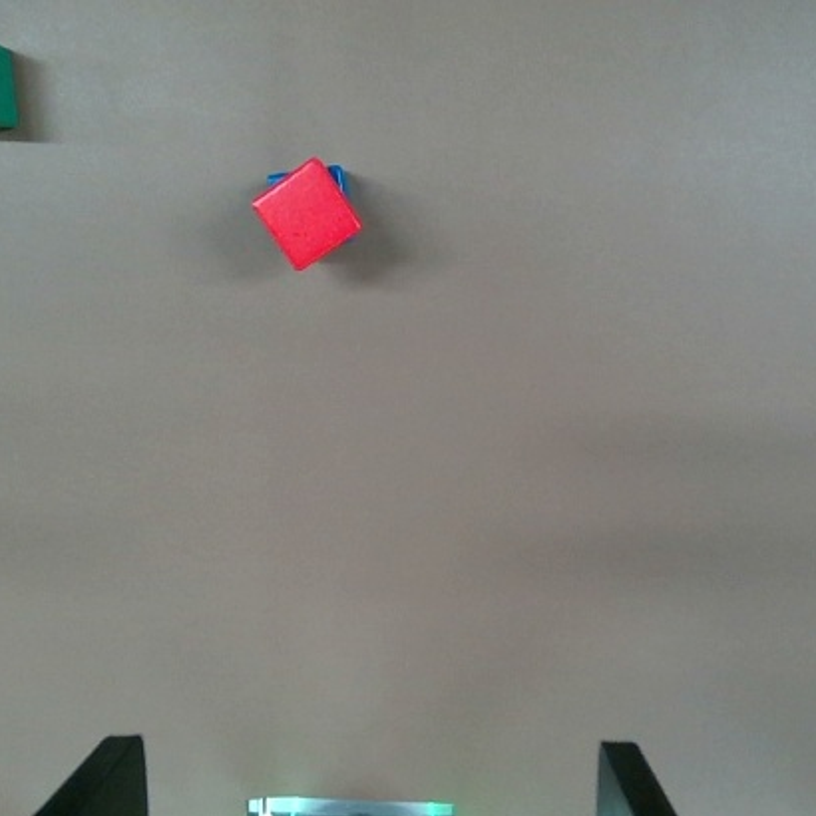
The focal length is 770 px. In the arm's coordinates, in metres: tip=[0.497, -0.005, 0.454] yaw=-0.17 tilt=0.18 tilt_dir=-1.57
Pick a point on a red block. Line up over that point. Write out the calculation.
Red block: pixel (307, 213)
Spot straight below the gripper: (391, 386)
Error right in the picture ≈ -0.047 m
Error up in the picture ≈ 0.124 m
Picture right, in the arm's axes = (cos(yaw), sin(yaw)) = (cos(-0.17), sin(-0.17)) = (0.986, -0.169)
Picture up, in the arm's axes = (-sin(yaw), cos(yaw)) = (0.169, 0.986)
Move = error right * picture right + error up * picture up = -0.047 * (0.986, -0.169) + 0.124 * (0.169, 0.986) = (-0.025, 0.130) m
Goal = tip + move = (0.497, -0.005) + (-0.025, 0.130) = (0.472, 0.125) m
Distance to move = sqrt((-0.025)^2 + 0.130^2) = 0.132 m
Already lined up (within 0.02 m)? 0.132 >= 0.02, so no
